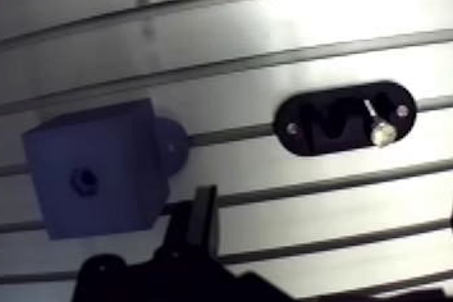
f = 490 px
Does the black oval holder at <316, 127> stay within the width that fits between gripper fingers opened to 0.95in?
No.
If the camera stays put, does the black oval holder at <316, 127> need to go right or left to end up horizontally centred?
Left.
